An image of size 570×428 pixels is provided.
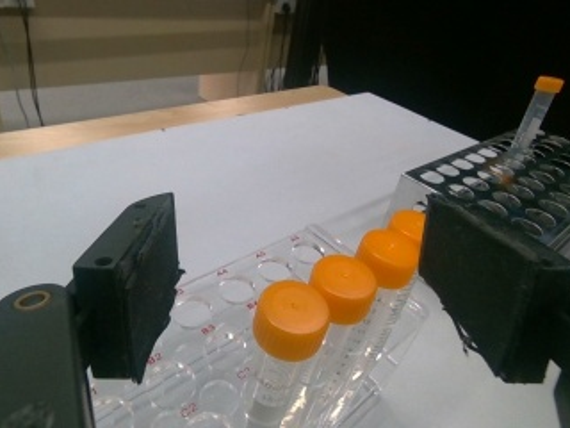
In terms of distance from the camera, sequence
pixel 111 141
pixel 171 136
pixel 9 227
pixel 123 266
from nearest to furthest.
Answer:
pixel 123 266
pixel 9 227
pixel 111 141
pixel 171 136

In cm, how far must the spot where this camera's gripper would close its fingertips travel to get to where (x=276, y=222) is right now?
23.2

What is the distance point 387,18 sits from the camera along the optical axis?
131.6 centimetres

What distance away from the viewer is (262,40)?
1.823 metres

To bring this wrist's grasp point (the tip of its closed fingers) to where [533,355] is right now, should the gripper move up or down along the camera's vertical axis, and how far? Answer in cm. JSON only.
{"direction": "down", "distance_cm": 2.5}

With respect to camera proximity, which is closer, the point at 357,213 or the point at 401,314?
the point at 401,314

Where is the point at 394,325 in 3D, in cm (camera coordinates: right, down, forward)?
(4.9, 5.0, 17.7)

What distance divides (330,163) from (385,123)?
0.597ft

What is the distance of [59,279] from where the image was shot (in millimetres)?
249

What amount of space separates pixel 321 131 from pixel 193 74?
1354mm

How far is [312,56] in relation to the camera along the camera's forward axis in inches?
62.86

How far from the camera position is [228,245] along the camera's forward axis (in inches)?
12.14

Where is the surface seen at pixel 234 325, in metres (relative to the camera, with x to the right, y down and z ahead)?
(-0.022, 0.048, 0.165)

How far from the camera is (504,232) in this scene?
8.1 cm

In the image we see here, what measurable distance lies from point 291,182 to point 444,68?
3.300 ft

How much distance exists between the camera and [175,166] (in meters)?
0.390

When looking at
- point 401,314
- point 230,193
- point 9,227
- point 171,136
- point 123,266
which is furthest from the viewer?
point 171,136

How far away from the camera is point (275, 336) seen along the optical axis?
104mm

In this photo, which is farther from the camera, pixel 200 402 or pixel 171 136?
pixel 171 136

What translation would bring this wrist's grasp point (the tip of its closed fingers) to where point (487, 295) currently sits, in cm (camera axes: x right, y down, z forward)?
(3.9, 1.5, -3.0)

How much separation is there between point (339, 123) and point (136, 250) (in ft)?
1.689

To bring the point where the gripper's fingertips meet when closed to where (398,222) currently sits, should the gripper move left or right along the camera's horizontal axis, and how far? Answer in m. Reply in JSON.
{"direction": "right", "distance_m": 0.041}

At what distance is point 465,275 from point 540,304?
0.018 m

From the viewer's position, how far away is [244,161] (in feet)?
1.388

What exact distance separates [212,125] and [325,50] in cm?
127.7

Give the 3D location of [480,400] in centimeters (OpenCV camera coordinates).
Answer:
(11.5, 11.0, 23.4)

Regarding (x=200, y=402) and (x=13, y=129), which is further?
(x=13, y=129)
